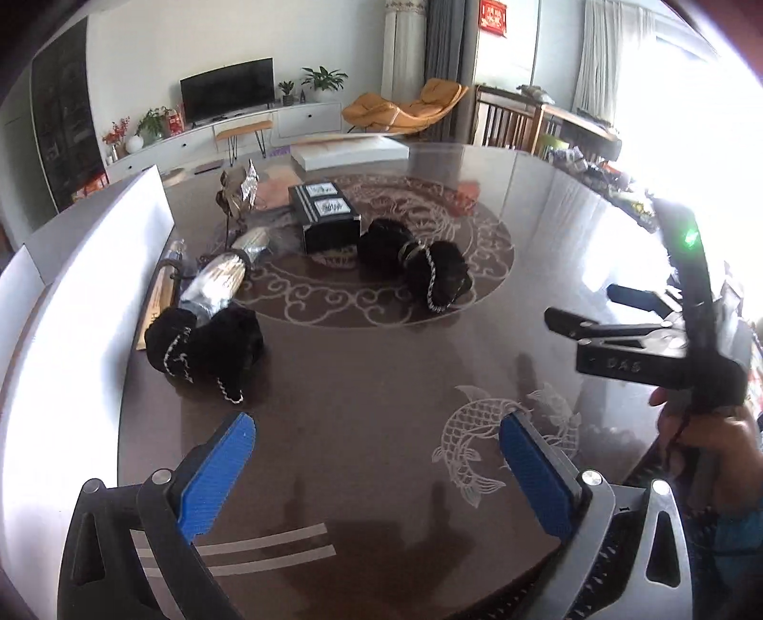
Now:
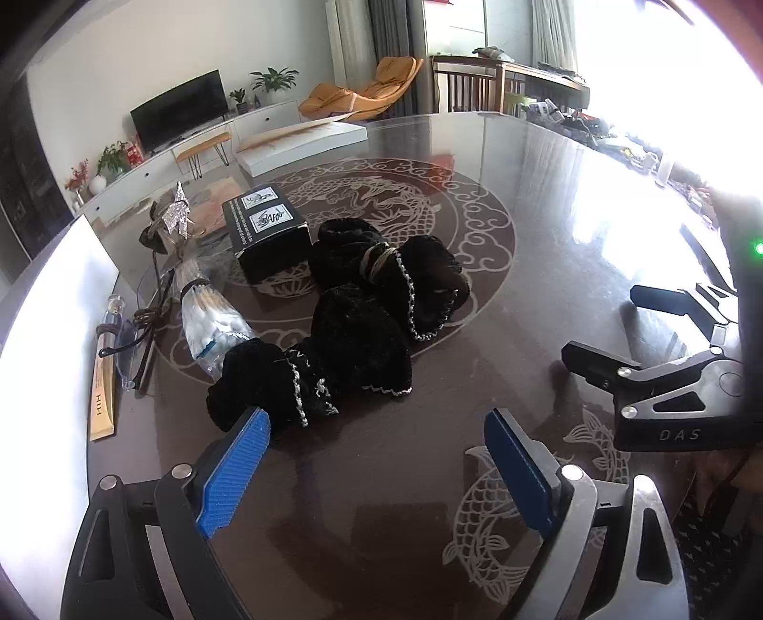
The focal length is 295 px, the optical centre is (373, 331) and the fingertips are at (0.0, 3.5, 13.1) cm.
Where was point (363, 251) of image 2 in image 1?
[402, 244]
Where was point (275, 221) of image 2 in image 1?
[336, 210]
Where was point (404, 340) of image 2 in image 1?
[420, 309]
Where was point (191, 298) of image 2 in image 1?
[254, 253]
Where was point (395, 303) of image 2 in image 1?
[415, 284]
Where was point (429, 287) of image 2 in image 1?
[444, 275]
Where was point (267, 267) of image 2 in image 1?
[321, 243]
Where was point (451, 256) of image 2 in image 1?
[463, 261]
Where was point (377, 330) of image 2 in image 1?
[401, 300]
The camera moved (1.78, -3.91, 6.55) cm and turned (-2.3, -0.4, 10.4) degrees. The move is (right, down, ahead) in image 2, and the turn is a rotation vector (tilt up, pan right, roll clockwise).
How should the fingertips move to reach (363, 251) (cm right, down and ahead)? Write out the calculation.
Same point in image 1: (402, 244)
Lens distortion: small
With the camera's turn undone = (402, 244) rotated by (2.3, 0.4, -10.4) degrees = (387, 227)
Shift in x = 387 - 363 = 24 px
Pixels from centre = 387 - 373 = 14 px
Depth = (focal length * move right - pixels from centre * move ahead) / shift = (295 * 1.78 - 14 * 6.55) / 24 = (525.1 - 91.7) / 24 = 433.4 / 24 = 18.1 cm
Right of the camera = (x - centre x) * depth / focal length = (363 - 373) * 18.1 / 295 = -0.6 cm
Down from the camera = (y - centre y) * depth / focal length = (251 - 331) * 18.1 / 295 = -4.9 cm
Offset = (right, down, depth) - fingertips = (-0.6, -4.9, 18.1) - (0.0, 3.5, 13.1) = (-0.6, -8.4, 5.0) cm
Between the fingers? no
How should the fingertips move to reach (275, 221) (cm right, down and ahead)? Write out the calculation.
Same point in image 1: (336, 210)
Lens distortion: too large to triangulate
Depth by eye ~ 20.8 cm
Right of the camera ~ -7.6 cm
Down from the camera ~ -8.6 cm
Offset = (right, down, depth) - fingertips = (-7.6, -8.6, 20.8) - (0.0, 3.5, 13.1) = (-7.6, -12.1, 7.7) cm
Between the fingers? no
